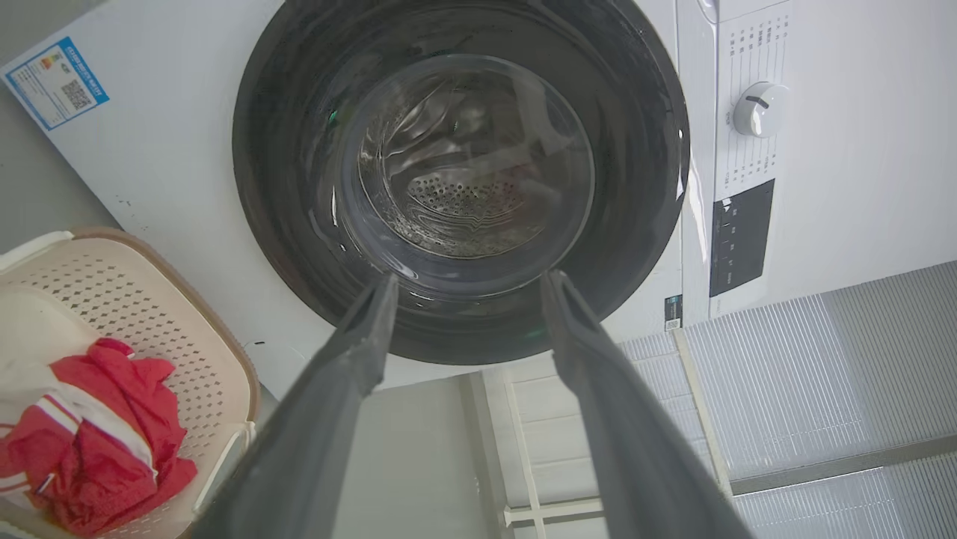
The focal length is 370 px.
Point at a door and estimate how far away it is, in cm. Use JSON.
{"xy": [460, 172], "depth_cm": 47.1}
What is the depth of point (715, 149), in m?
0.404
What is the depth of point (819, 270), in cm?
52.3
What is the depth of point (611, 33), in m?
0.318
